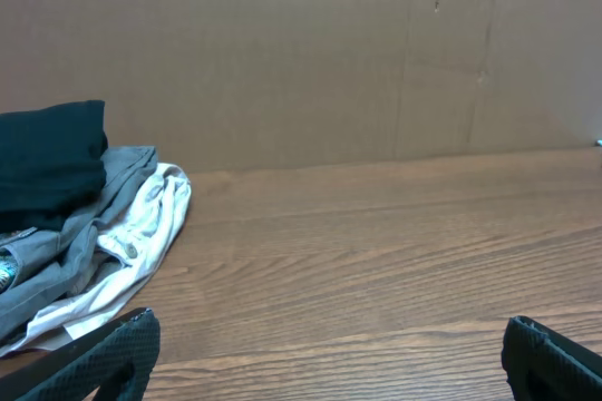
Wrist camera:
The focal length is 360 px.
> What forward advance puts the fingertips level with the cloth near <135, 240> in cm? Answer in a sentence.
For the fingertips to be even with the cloth near <135, 240>, the arm must advance 24.9 cm.
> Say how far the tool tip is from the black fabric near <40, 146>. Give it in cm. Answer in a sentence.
Distance from the claw tips to the black fabric near <40, 146> is estimated at 36.4 cm.
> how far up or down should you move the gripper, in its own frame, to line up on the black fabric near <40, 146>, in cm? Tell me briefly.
Shift 2.7 cm down.
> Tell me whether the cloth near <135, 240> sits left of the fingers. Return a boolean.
true
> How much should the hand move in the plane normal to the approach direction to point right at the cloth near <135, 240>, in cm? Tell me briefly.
It's 20.7 cm left and 13.0 cm down.
